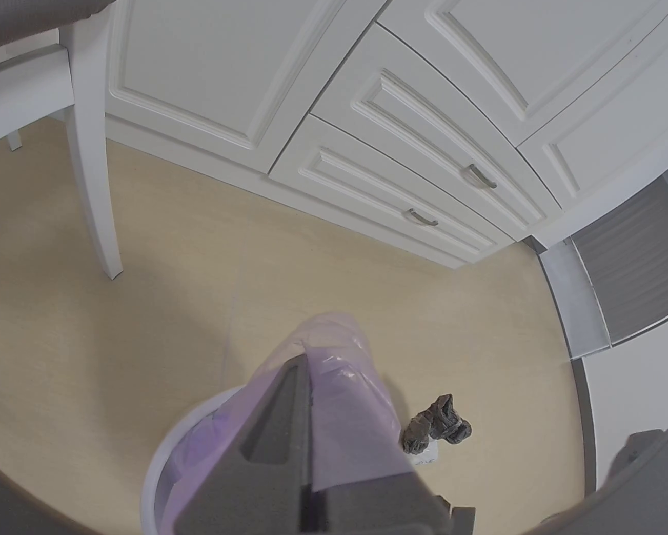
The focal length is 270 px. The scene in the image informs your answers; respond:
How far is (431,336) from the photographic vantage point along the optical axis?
767 millimetres

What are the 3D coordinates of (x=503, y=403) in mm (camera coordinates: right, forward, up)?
(630, 868, -523)

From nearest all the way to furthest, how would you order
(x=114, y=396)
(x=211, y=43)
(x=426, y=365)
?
(x=211, y=43) → (x=114, y=396) → (x=426, y=365)

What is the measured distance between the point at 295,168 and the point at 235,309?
0.30 meters

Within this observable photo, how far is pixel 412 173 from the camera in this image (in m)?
0.53

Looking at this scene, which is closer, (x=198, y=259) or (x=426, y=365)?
(x=198, y=259)

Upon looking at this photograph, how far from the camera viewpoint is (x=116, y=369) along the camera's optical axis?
320 millimetres

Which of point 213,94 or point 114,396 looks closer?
point 114,396

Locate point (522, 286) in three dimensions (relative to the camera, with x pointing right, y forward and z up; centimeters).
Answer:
(116.1, 146.9, -15.3)

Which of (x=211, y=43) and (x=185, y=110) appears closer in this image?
(x=211, y=43)

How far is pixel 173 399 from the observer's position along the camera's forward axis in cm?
35.7

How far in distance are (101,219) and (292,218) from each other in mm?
448

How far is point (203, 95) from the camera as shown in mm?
353

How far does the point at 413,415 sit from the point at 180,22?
2.962 ft

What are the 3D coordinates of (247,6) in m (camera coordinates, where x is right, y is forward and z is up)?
(-0.110, 0.237, 0.342)

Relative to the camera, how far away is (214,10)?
23.3 centimetres

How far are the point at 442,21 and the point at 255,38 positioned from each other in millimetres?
272

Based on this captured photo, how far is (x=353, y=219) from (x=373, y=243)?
0.397 ft

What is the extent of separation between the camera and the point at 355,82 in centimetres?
35.4

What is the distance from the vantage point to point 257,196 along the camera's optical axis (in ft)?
1.97

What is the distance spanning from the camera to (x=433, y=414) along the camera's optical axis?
1.653ft

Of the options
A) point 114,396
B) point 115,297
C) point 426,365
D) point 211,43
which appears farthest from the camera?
point 426,365

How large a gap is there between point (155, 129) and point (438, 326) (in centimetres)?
90.2
